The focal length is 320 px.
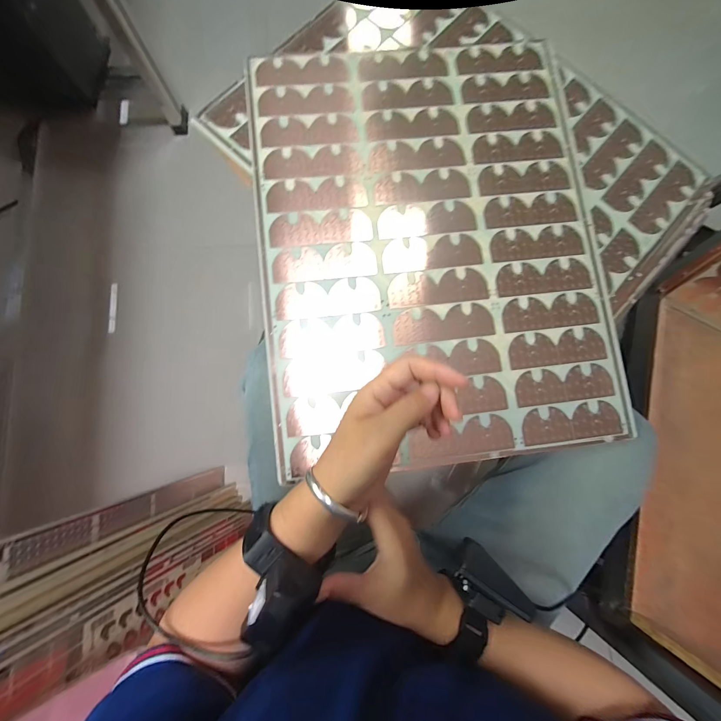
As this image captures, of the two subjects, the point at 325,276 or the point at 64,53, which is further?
the point at 64,53

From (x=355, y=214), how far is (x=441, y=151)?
0.135 metres

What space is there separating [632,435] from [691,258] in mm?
461

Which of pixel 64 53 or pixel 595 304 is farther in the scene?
pixel 64 53

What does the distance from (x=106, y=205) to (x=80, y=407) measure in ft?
1.841

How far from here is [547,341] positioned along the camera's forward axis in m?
0.364

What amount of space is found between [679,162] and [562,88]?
0.175 m

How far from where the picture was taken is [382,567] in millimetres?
256

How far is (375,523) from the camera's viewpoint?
26.6 centimetres

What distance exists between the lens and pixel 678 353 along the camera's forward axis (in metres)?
0.573

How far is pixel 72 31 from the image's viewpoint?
2.195ft

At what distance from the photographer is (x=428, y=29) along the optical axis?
0.415 meters

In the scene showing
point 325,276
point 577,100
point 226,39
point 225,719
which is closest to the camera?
point 225,719

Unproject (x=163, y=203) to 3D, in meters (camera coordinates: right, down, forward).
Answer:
(-0.587, -0.469, 0.941)

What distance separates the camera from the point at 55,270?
0.811 metres

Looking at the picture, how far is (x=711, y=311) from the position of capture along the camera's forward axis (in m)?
0.586

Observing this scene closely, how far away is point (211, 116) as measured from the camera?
1.235 feet

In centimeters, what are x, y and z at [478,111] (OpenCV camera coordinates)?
(14.9, -31.2, 39.7)

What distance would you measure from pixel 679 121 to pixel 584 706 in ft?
6.532

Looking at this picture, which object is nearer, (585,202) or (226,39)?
(585,202)

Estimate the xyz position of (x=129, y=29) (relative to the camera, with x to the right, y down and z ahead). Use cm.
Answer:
(-50.2, -71.9, 68.5)

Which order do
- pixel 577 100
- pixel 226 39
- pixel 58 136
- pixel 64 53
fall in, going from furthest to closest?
pixel 226 39 > pixel 58 136 > pixel 64 53 > pixel 577 100
